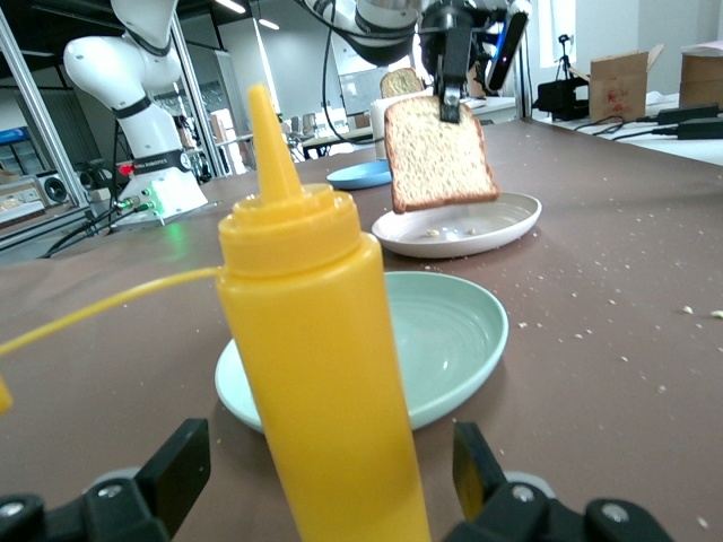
<question>Figure out whether the point at x=575, y=302 or the mustard bottle at x=322, y=373 is nearer the camera.</question>
<answer>The mustard bottle at x=322, y=373.</answer>
<question>Figure out whether the point at x=81, y=388 or the point at x=284, y=265 is nearer the camera.</question>
<answer>The point at x=284, y=265.</answer>
<question>Figure out whether the point at x=440, y=138 or the point at x=374, y=417 is nearer the camera.</question>
<answer>The point at x=374, y=417.</answer>
